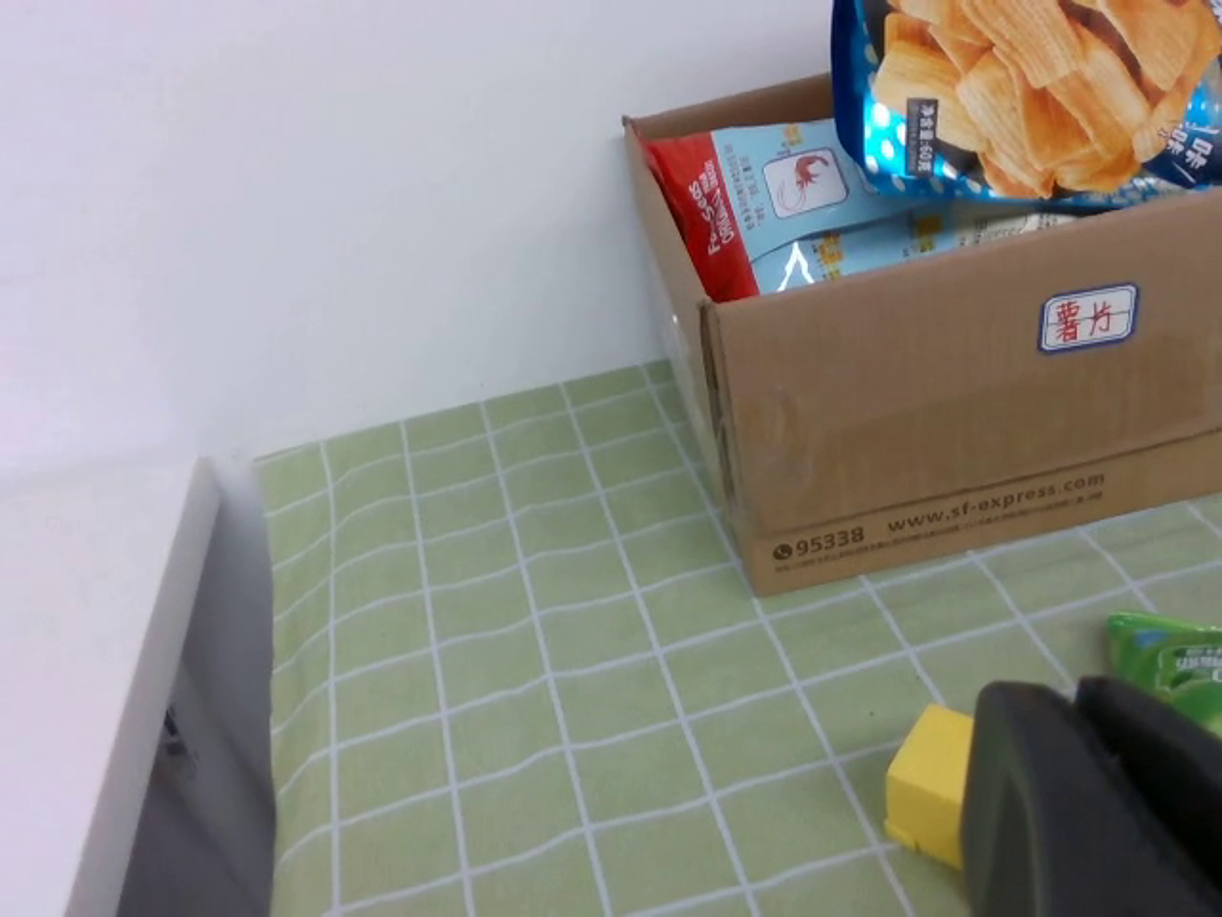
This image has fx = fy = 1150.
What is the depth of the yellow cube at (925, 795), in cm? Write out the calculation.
True size ≈ 5.1 cm
Endpoints: (921, 852), (933, 705)
Size in the image = √((933 − 921)² + (852 − 705)²) = 147 px
Distance = focal length × true size ÷ size in the image = 1150 × 5.1 ÷ 147 = 39.9 cm
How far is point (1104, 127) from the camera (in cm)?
46.2
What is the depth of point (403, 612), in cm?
57.3
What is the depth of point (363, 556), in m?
0.614
